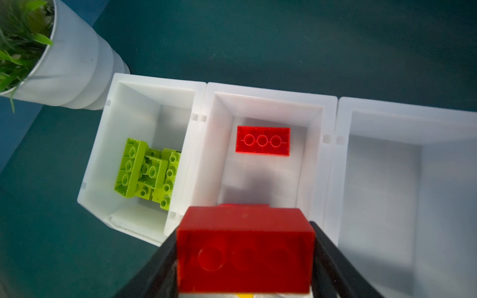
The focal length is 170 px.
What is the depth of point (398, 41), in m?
0.21
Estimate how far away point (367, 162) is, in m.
0.19
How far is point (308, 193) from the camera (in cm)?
15.0
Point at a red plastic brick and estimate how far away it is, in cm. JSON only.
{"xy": [246, 246], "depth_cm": 7.3}
